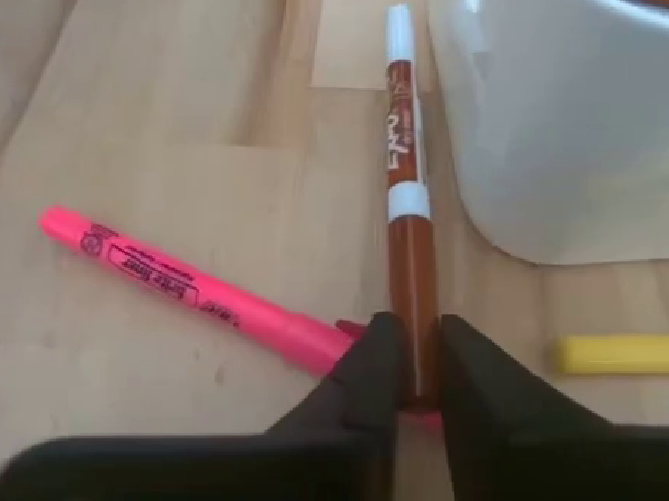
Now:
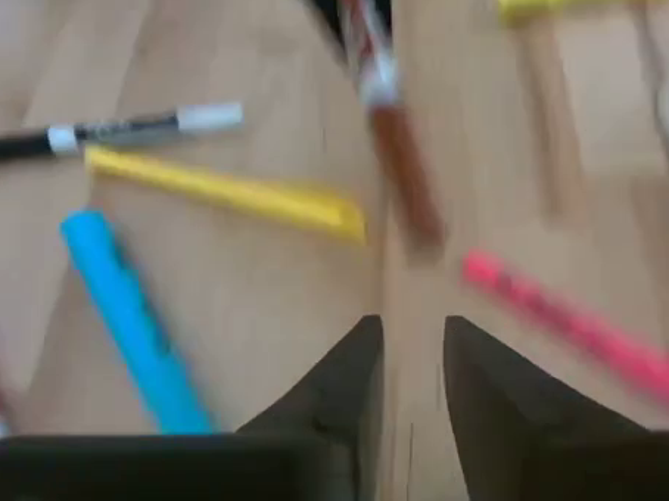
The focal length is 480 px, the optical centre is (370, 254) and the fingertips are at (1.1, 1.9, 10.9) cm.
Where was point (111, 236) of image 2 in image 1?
out of view
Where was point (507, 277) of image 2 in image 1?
[98, 233]
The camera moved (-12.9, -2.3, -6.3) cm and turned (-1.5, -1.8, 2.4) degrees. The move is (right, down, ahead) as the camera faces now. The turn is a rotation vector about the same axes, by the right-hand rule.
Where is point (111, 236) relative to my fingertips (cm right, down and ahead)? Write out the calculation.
Match in image 1: out of view, so can't triangulate
Depth by eye ≈ 19.3 cm
Right of the camera = (x − centre x) × depth ÷ focal length = (111 − 370) × 19.3 ÷ 480 = -10.4 cm
Down from the camera = (y − centre y) × depth ÷ focal length = (236 − 254) × 19.3 ÷ 480 = -0.7 cm
From the fingertips = (right, down, depth) − fingertips = (-10.4, -0.7, 19.3) − (1.1, 1.9, 10.9) = (-11.5, -2.6, 8.4) cm
Between the fingers? no
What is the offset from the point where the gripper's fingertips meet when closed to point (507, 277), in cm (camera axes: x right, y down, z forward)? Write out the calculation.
Match in image 1: (98, 233)
Lens distortion: small
Corrected for the turn = (98, 233) rotated by (1.5, 1.8, -2.4) degrees = (116, 232)
Parallax in x = 116 − 507 = -391 px
Pixels from centre = 116 − 370 = -254 px
Depth = (focal length × move right − pixels from centre × move ahead) ÷ parallax = (480 × (-12.9) − (-254) × (-6.3)) ÷ (-391) = (-6192 − 1600.2) ÷ (-391) = -7792.2 ÷ (-391) = 19.9 cm
Right of the camera = (x − centre x) × depth ÷ focal length = (507 − 370) × 19.9 ÷ 480 = 5.7 cm
Down from the camera = (y − centre y) × depth ÷ focal length = (277 − 254) × 19.9 ÷ 480 = 1.0 cm
From the fingertips = (right, down, depth) − fingertips = (5.7, 1.0, 19.9) − (1.1, 1.9, 10.9) = (4.6, -0.9, 9.0) cm
Between the fingers? no
